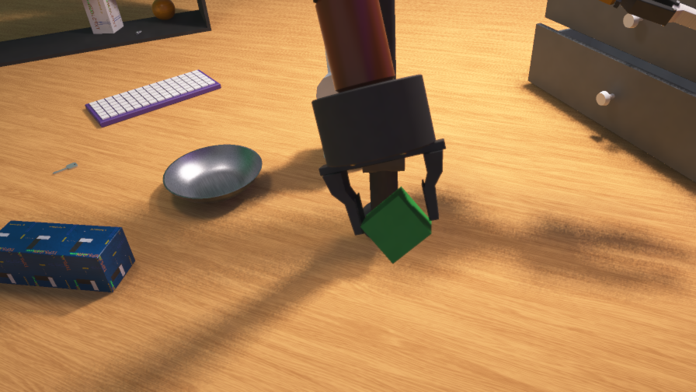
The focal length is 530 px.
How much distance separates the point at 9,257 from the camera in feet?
2.511

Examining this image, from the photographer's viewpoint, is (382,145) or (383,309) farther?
(383,309)

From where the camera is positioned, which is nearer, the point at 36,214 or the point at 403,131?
the point at 403,131

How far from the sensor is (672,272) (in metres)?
0.739

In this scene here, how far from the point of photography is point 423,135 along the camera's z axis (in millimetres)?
344

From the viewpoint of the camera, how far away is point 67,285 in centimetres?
78.1

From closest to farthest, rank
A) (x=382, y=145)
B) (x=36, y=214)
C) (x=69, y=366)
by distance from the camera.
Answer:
1. (x=382, y=145)
2. (x=69, y=366)
3. (x=36, y=214)

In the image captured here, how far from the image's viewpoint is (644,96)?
94.4cm

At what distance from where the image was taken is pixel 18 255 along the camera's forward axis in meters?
0.759

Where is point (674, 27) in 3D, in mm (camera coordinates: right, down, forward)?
(541, -279, 877)

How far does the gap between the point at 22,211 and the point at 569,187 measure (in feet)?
3.202

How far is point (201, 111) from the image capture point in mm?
1244

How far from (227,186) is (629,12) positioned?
0.696 meters

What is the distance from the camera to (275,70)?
141.9 centimetres

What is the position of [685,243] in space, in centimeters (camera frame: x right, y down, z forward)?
(50.0, 7.1, 78.4)

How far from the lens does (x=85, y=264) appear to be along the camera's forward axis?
74.6cm

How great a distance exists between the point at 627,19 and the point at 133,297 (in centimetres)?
93.5

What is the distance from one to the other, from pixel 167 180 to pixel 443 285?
523 mm

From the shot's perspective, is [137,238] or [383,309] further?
[137,238]

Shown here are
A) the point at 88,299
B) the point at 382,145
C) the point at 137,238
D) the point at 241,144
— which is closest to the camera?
the point at 382,145

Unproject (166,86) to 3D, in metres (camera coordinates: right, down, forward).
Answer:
(-0.457, -0.275, 1.333)

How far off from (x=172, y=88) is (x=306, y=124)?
40.6 cm

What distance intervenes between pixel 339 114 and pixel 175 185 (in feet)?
2.276
